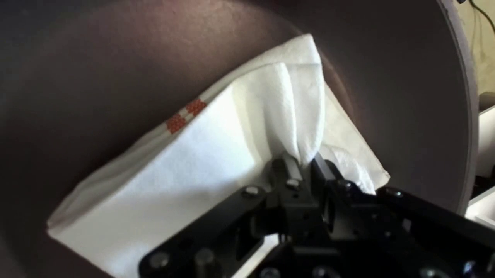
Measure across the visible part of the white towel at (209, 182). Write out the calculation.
Physical size ≈ 16.0 cm
Edges: (80, 255), (342, 109)
Size in the image = sqrt((342 - 80)^2 + (255 - 109)^2) = 300 px
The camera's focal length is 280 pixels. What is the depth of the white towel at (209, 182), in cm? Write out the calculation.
Distance = focal length * physical size / size in the image = 280 * 16.0 / 300 = 14.9 cm
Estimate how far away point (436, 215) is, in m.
0.11
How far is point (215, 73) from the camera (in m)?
0.16
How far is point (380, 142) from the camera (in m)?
0.17
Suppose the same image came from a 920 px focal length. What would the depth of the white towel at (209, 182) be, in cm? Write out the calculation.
Distance = focal length * physical size / size in the image = 920 * 16.0 / 300 = 49.1 cm
